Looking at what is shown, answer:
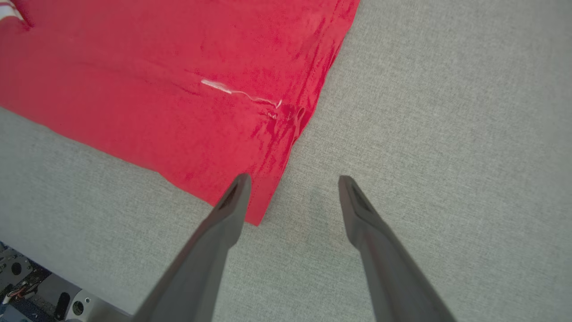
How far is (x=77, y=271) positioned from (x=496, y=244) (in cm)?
37.9

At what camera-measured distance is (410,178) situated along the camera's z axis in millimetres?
177

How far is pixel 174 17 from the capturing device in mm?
188

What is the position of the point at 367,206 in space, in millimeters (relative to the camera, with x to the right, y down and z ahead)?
(33, 18, 86)

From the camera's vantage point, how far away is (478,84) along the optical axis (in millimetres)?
182

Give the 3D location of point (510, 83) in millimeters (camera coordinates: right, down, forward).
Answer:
(198, -68, 182)

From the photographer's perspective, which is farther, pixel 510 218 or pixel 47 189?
pixel 47 189

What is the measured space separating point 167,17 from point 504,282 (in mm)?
368

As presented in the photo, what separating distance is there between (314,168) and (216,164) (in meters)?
0.080

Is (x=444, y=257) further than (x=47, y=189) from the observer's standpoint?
No

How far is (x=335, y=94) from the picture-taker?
0.182m

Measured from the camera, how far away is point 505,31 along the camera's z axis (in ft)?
0.617

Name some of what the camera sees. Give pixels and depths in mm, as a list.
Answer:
- garment (156, 90): 185 mm

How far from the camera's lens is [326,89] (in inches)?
7.17

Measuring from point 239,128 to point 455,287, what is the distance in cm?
22.1

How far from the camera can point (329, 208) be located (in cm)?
17.8

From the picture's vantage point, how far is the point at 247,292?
0.606 ft
